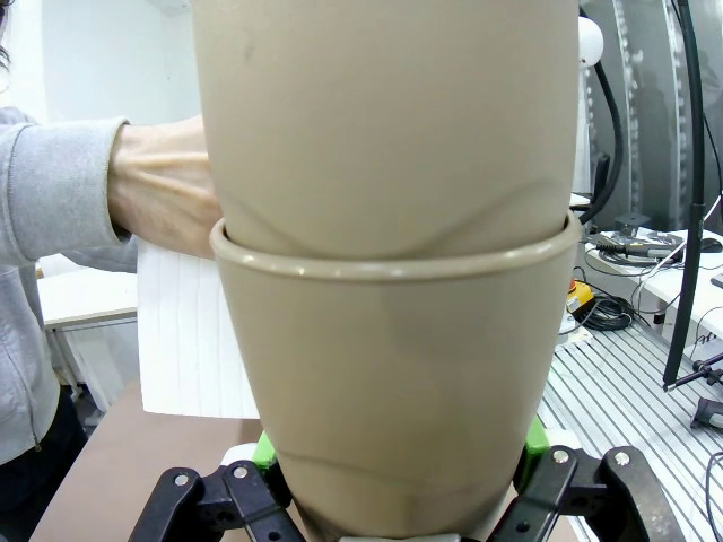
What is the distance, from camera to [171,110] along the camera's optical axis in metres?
2.90

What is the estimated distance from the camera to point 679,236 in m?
1.04

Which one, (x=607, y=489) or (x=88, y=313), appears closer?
(x=607, y=489)

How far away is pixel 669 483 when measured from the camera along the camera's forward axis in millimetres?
422

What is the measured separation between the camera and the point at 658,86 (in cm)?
258.6

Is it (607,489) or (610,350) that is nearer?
(607,489)

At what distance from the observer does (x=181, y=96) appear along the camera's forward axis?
3.02 metres

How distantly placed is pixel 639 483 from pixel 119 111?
277.6cm

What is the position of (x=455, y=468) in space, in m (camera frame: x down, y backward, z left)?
(0.039, -0.077, -0.019)

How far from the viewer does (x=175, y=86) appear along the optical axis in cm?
296.7

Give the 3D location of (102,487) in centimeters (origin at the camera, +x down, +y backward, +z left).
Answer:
(26.6, -40.2, 33.3)

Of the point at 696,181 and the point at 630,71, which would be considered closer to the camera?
the point at 696,181

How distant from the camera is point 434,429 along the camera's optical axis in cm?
7.1

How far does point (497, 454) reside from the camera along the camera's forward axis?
0.08 meters

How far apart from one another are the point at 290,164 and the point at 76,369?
2894mm

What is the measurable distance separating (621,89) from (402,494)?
4.32 metres

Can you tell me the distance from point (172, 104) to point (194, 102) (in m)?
0.21

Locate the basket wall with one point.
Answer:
(193, 344)
